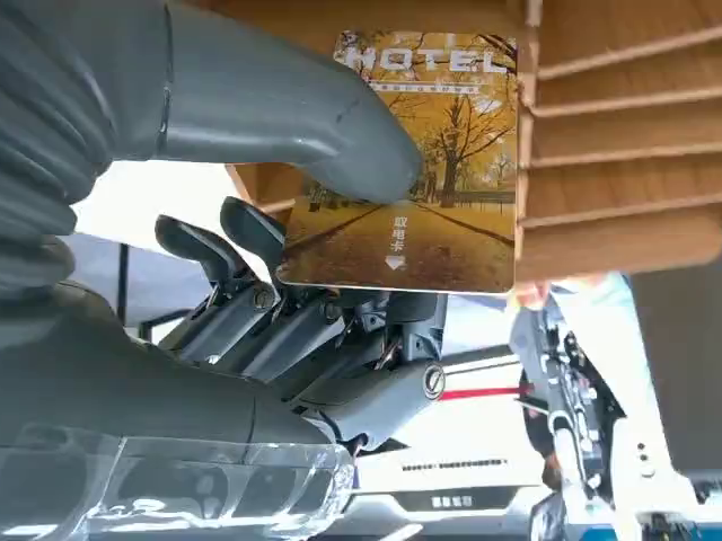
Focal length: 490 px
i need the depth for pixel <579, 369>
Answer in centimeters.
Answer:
201.3
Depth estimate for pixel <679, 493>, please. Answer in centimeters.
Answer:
164.1
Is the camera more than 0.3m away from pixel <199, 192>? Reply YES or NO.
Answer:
YES.
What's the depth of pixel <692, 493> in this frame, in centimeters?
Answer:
162.5
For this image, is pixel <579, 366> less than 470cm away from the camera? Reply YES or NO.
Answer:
YES.
